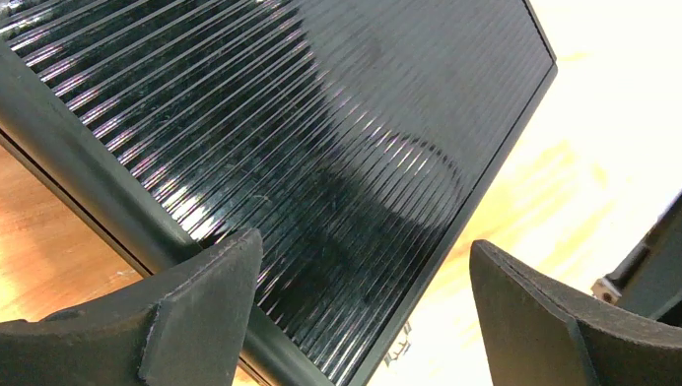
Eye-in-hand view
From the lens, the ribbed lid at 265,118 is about 16cm away.
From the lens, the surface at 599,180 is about 49cm away.
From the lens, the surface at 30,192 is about 17cm away.
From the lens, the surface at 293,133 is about 17cm away.
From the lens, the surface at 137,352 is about 7cm away.
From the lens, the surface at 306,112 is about 17cm away.
